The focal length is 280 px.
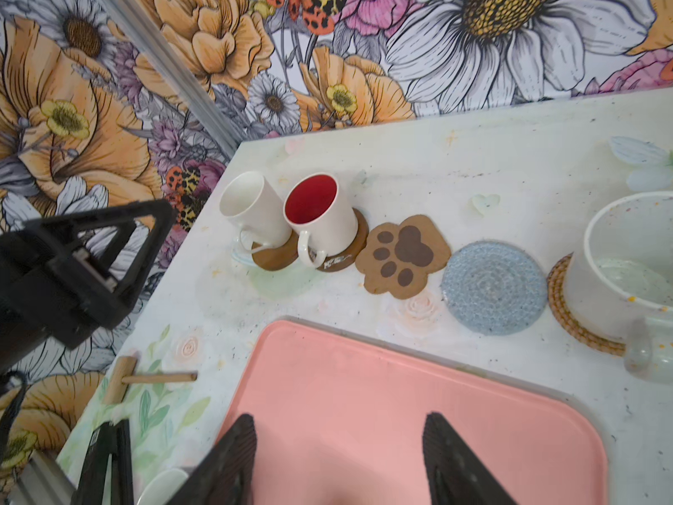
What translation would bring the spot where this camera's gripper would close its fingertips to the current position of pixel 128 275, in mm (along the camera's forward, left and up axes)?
(92, 134, 41)

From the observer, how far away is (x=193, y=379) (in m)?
0.427

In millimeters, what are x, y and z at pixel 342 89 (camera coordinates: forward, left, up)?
(560, -11, 291)

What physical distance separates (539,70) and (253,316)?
0.543 m

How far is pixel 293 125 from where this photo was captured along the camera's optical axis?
683 millimetres

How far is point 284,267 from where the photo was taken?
18.52 inches

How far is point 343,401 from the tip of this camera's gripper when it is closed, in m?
0.256

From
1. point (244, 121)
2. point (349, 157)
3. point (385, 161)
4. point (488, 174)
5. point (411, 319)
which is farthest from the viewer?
point (244, 121)

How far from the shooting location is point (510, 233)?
0.345 metres

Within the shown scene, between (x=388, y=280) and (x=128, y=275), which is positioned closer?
(x=128, y=275)

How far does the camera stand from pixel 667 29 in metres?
0.339

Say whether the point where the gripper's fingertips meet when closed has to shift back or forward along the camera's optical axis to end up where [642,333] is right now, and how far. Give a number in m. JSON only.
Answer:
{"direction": "forward", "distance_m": 0.098}

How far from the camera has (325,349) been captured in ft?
1.199

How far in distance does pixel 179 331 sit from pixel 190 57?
540 mm

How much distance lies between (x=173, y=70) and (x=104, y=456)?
69.2cm

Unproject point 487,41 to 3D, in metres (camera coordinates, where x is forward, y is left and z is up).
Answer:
(0.410, -0.212, 0.276)

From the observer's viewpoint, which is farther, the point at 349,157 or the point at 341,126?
the point at 341,126

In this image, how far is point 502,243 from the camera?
33.9cm

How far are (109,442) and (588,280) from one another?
61.6cm

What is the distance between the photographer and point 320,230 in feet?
1.219

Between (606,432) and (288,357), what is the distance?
0.331 metres

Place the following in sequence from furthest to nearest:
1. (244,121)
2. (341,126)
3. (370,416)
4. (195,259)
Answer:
(244,121), (341,126), (195,259), (370,416)

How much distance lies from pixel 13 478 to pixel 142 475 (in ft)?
1.078

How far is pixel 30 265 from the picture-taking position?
0.152 m

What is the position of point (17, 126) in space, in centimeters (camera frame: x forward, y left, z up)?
(46.7, 50.9, 18.8)

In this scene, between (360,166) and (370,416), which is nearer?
(370,416)

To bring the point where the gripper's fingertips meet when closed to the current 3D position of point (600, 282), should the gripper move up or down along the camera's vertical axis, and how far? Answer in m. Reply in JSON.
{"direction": "up", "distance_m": 0.035}
